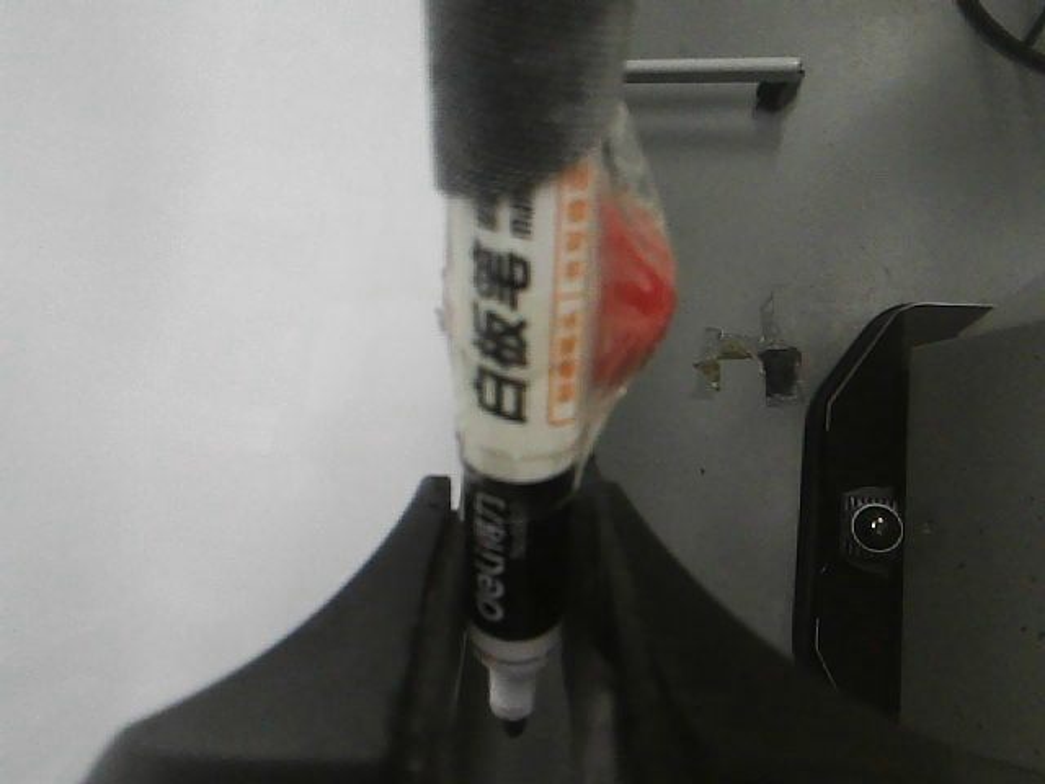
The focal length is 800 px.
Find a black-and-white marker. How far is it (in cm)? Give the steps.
Location: (515, 474)
Edges: (450, 366), (653, 355)
Apparent size = √((653 - 450)² + (366 - 355)²) = 203 px
True size ≈ 2.9 cm
Distance = focal length × true size / apparent size = 800 × 2.9 / 203 = 11.4 cm
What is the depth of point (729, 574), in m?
1.015
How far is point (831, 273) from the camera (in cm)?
108.4
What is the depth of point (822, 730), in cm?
6.0
